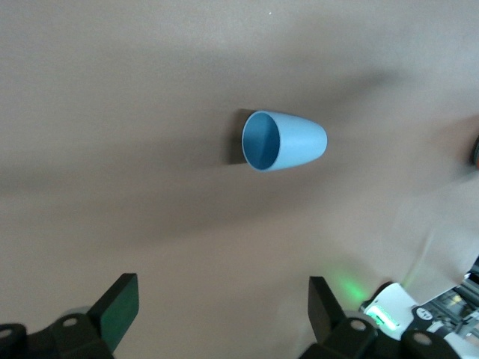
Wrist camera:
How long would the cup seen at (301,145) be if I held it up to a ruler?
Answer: 119 millimetres.
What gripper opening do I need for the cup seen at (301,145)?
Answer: 68 millimetres.
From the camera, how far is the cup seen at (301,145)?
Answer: 369 millimetres.
